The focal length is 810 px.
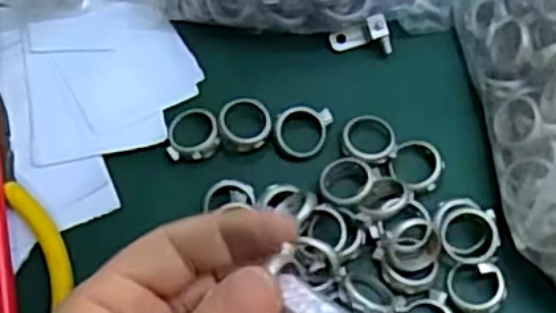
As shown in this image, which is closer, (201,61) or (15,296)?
(15,296)

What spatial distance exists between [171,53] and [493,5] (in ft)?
0.45

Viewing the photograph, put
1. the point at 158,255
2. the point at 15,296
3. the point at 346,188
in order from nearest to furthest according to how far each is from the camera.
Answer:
the point at 158,255 → the point at 15,296 → the point at 346,188

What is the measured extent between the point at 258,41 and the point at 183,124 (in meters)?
0.05

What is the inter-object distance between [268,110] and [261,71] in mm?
20

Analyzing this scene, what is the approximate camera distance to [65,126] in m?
0.32

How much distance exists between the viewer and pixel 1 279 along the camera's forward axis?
29.4 cm

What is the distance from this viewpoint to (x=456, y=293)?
304mm

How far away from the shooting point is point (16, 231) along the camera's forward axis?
30.9 cm

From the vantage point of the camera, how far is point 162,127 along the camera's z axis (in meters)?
0.33

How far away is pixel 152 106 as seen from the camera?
328mm

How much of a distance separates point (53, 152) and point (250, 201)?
0.271 feet

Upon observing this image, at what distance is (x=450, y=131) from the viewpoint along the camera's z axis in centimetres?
33.3

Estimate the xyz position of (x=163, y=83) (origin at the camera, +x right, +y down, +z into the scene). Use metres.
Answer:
(-0.048, -0.030, 0.332)

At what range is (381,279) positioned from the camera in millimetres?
305

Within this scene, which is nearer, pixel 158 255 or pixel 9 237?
pixel 158 255

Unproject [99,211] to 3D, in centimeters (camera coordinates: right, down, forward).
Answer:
(-7.0, 2.2, 31.4)

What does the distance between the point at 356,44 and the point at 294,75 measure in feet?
0.10

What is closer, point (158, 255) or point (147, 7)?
point (158, 255)

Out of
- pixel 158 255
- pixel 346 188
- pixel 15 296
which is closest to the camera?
pixel 158 255

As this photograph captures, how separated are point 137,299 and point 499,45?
17.9 centimetres

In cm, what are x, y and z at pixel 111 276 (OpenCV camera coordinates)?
(-5.1, 3.7, 24.9)

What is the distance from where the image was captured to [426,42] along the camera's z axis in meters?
0.35
